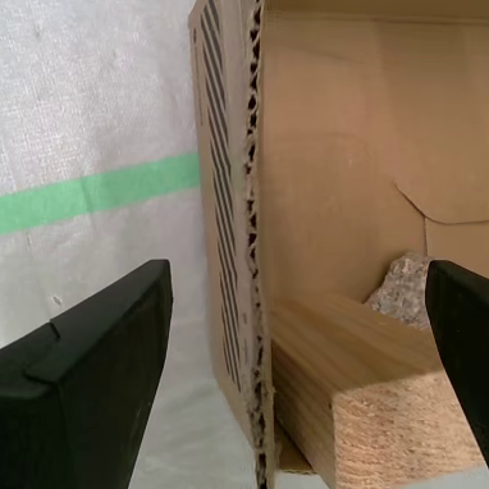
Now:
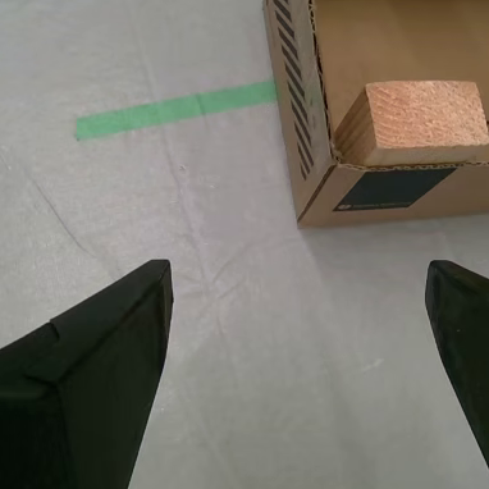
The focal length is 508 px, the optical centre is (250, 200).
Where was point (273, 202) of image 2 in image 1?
[184, 345]
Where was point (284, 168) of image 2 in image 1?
[203, 293]
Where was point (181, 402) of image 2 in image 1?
out of view
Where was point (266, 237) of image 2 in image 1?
[173, 393]
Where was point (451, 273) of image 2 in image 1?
on the gripper
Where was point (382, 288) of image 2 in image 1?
hidden
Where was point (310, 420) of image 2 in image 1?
out of view
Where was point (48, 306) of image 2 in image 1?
out of view
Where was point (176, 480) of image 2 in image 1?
out of view
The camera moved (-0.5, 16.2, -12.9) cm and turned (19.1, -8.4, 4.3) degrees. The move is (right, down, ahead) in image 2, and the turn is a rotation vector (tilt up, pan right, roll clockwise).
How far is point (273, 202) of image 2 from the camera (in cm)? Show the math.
Same point in image 1: (184, 345)
Lens distortion: small
Without the rotation = (184, 345) rotated by (-19.1, 8.4, -4.3) degrees = (275, 557)
Parallax in y = 557 - 202 = 355 px
Pixels from centre = 557 - 200 = 357 px
Depth = (focal length * move down - pixels from centre * move ahead) / parallax = (508 * 16.2 - 357 * (-12.9)) / 355 = (8229.6 - (-4605.3)) / 355 = 12834.9 / 355 = 36.2 cm
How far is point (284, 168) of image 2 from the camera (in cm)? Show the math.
Same point in image 1: (203, 293)
Lens distortion: small
Without the rotation = (203, 293) rotated by (-19.1, 8.4, -4.3) degrees = (292, 488)
Parallax in y = 488 - 168 = 320 px
Pixels from centre = 488 - 200 = 288 px
Depth = (focal length * move down - pixels from centre * move ahead) / parallax = (508 * 16.2 - 288 * (-12.9)) / 320 = (8229.6 - (-3715.2)) / 320 = 11944.8 / 320 = 37.3 cm
